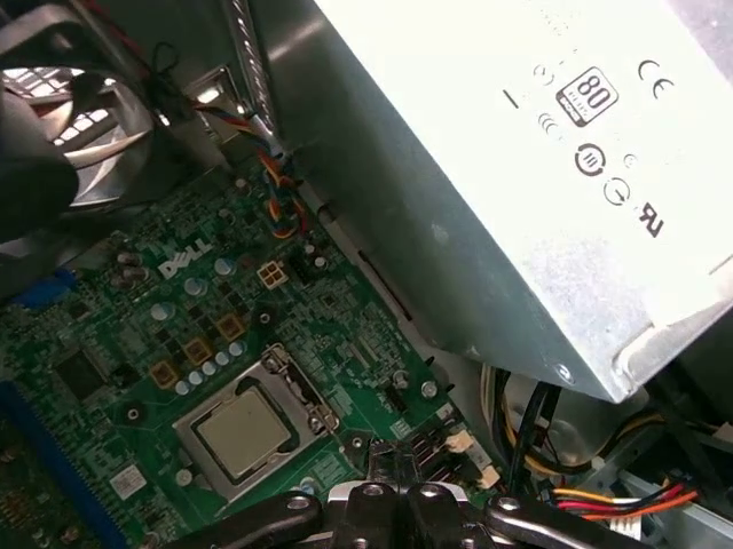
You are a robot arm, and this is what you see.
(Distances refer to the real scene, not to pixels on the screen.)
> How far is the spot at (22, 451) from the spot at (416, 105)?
21.5 cm
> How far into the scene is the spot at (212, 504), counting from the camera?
21.1 cm
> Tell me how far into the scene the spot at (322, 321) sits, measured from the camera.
22.4 cm
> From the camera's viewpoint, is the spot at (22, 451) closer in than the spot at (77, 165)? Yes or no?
no
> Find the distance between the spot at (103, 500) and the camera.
20.7 cm
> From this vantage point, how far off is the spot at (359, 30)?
8.7 cm
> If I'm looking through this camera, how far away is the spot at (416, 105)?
8.8 cm
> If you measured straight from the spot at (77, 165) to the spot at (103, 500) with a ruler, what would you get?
15.8 cm
